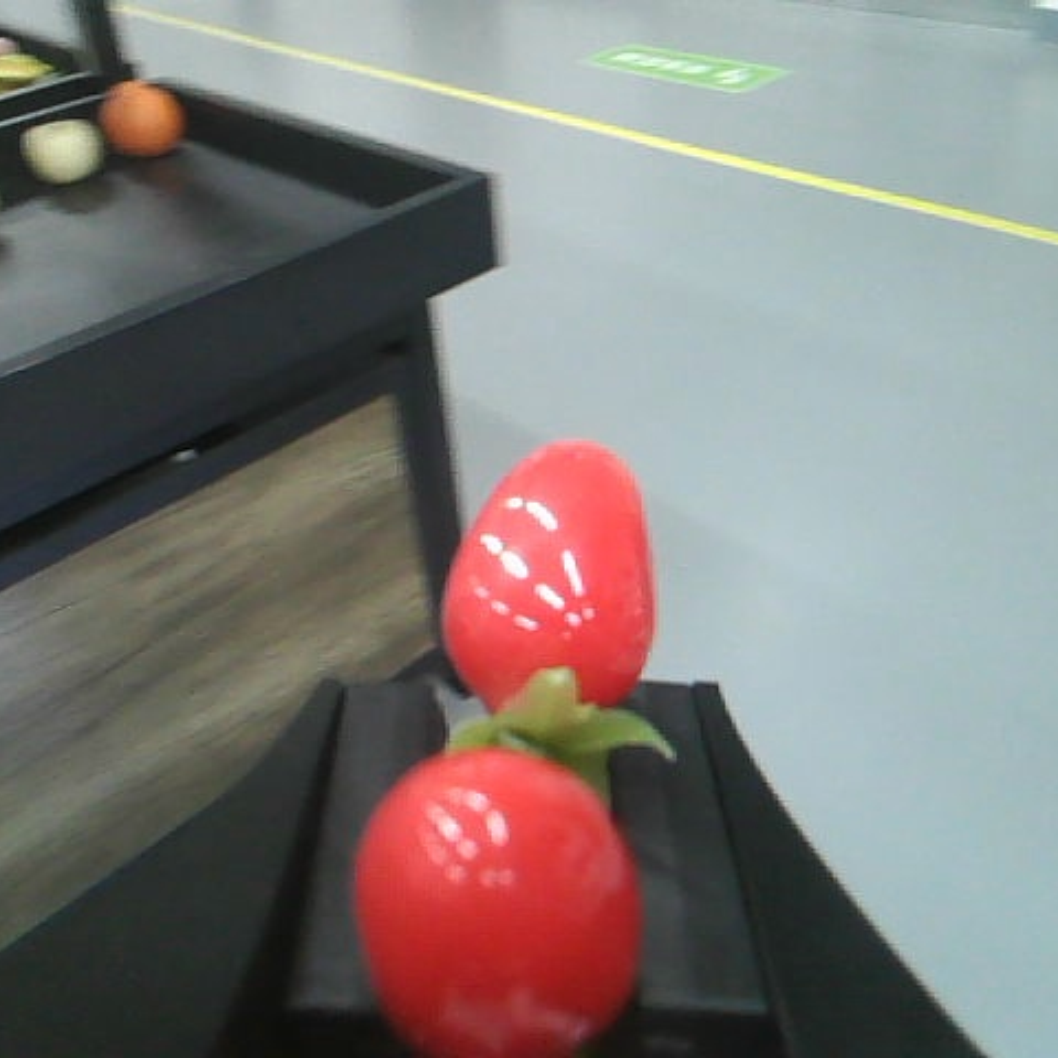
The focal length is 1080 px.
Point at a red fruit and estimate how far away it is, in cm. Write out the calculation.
Location: (494, 869)
Opposite edges: (358, 903), (638, 903)
Apparent span = 638 − 358 = 280 px
Real span ≈ 2.1 cm
Depth = focal length × real span ÷ apparent span = 1080 × 2.1 ÷ 280 = 8.1 cm
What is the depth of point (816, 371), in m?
2.143
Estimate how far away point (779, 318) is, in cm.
233.2
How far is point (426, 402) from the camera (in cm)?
122.2
